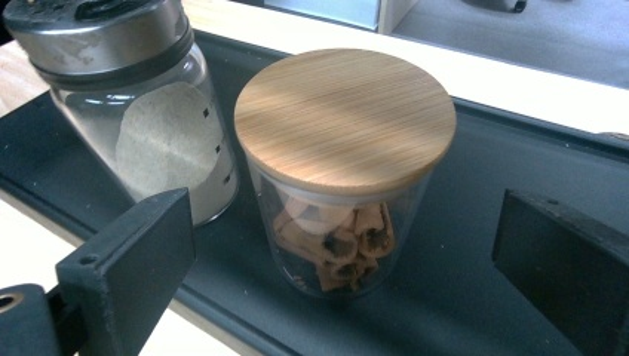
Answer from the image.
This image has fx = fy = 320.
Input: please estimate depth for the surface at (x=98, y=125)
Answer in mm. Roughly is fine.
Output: Maybe 117 mm.
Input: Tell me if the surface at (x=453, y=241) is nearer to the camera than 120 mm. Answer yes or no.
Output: No
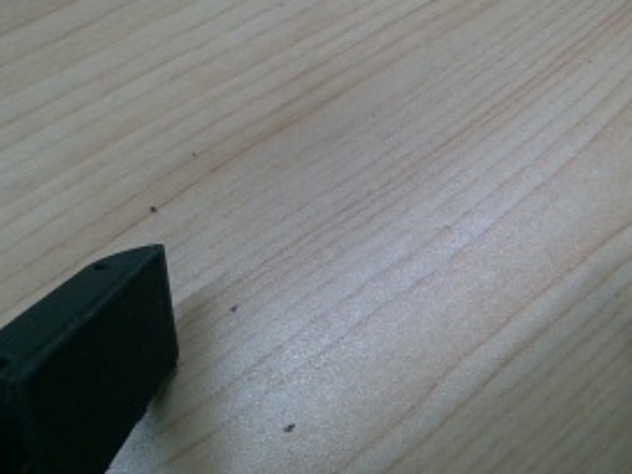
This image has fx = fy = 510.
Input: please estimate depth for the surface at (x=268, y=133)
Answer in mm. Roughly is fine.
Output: Maybe 116 mm.
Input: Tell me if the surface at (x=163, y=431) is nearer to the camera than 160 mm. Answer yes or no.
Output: Yes
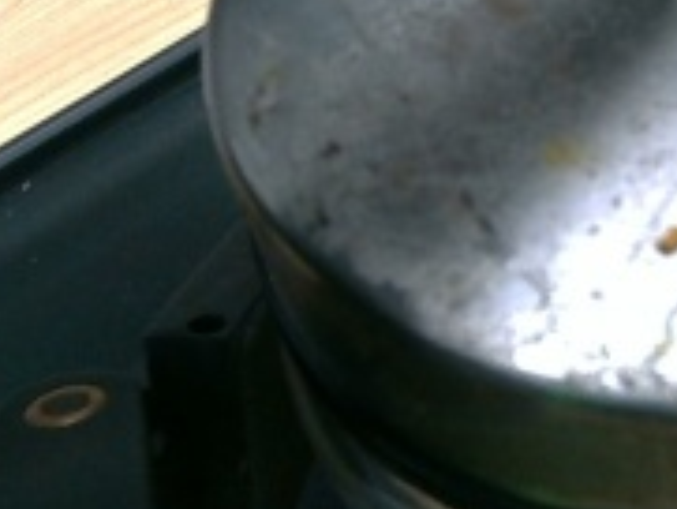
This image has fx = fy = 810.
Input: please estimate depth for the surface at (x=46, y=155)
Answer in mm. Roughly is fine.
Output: Maybe 218 mm.
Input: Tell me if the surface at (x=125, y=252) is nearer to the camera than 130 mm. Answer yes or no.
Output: No
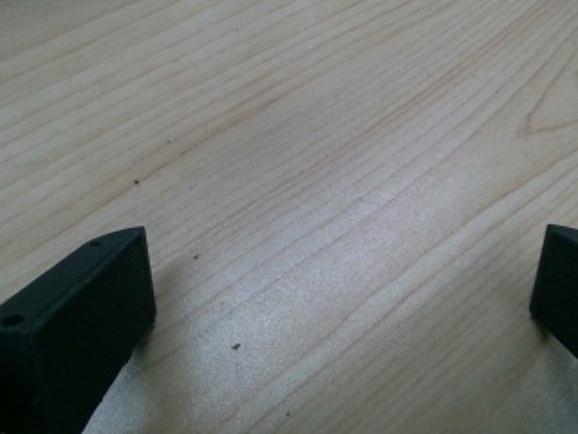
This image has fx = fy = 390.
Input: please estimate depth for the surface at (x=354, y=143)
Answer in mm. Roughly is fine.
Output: Maybe 114 mm.
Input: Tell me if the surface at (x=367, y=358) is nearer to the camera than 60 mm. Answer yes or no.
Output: No
